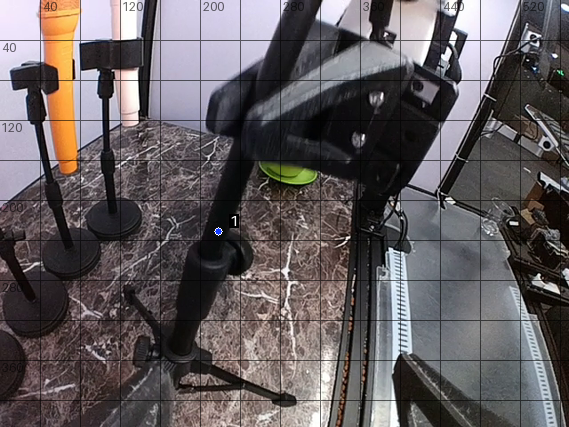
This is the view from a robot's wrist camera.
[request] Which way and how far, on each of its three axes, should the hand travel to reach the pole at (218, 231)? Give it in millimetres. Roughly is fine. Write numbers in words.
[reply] Left by twenty-six millimetres; up by thirty-two millimetres; forward by forty-five millimetres.
